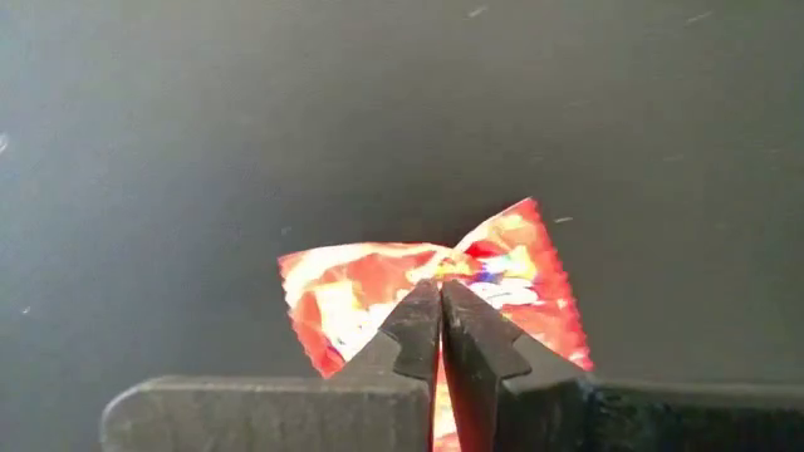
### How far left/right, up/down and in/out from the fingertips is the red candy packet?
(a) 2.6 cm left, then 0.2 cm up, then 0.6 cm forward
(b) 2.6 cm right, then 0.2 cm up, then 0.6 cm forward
(a) 2.6 cm left, then 0.2 cm up, then 0.6 cm forward

